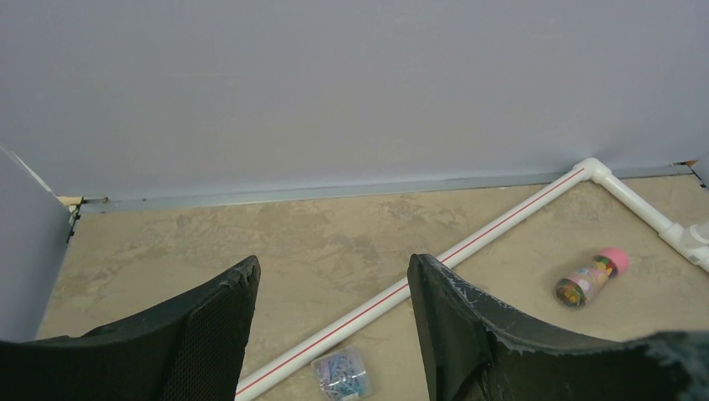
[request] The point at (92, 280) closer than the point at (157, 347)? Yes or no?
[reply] No.
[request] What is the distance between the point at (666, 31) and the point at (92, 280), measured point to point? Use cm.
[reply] 84.2 cm.
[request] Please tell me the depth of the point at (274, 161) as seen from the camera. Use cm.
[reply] 55.8 cm.
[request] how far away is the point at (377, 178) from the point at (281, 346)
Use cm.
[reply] 31.0 cm.
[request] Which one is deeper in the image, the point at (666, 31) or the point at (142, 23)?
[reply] The point at (666, 31).
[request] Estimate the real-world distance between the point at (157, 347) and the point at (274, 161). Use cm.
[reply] 50.5 cm.
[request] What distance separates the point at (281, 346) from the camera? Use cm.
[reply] 46.0 cm.
